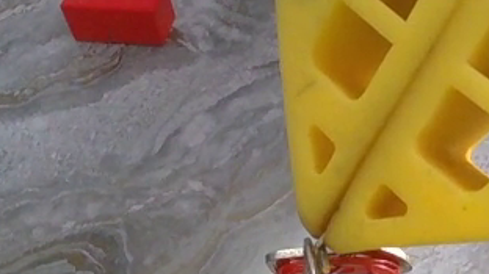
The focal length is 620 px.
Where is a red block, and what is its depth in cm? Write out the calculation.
Position in the image: (118, 10)
Edges: (61, 10), (174, 13)
Size in pixels = sqrt((174 - 61)^2 + (13 - 10)^2) = 113 px
Physical size ≈ 6.7 cm
Distance = focal length * physical size / size in pixels = 620 * 6.7 / 113 = 36.8 cm
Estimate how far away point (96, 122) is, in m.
0.349
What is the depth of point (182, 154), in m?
0.332
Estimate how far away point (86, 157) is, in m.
0.333
